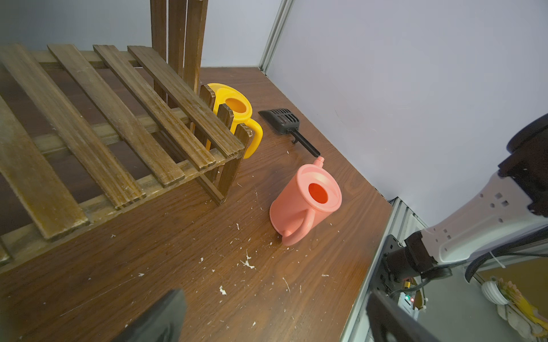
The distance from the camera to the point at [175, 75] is 0.272 meters.
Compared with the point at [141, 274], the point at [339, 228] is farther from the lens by 0.215 meters.
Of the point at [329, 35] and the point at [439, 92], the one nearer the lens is the point at [439, 92].
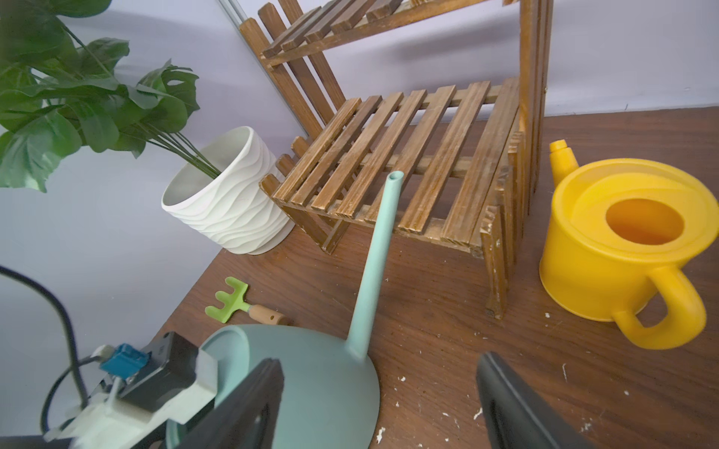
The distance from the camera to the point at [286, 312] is 0.422 meters.
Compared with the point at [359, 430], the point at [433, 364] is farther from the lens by 0.040 meters.
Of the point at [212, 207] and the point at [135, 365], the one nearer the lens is the point at [135, 365].
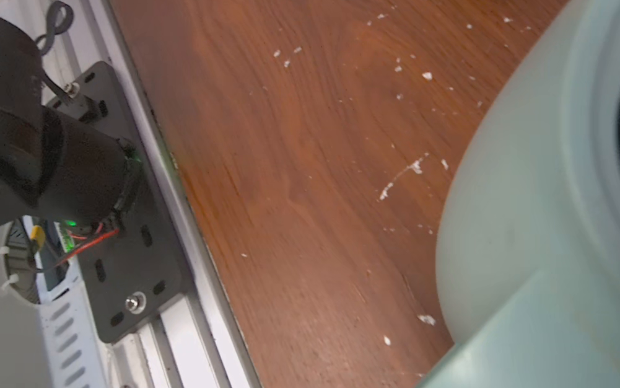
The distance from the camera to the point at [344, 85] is 0.258 meters.
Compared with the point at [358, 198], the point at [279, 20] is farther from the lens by 0.049 meters.
